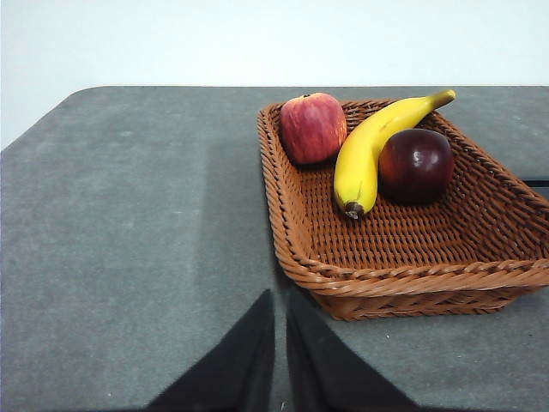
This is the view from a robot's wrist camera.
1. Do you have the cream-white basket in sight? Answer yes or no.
no
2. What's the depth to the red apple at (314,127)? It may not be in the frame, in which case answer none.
The depth is 15 inches.
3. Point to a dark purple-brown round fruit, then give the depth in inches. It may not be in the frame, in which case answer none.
(417,165), 13 inches
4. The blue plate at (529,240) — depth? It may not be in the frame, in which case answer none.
none
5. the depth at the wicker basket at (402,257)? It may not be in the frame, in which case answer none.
It's about 12 inches away.
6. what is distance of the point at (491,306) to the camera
Around 10 inches.
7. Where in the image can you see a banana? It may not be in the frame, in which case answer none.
(368,150)
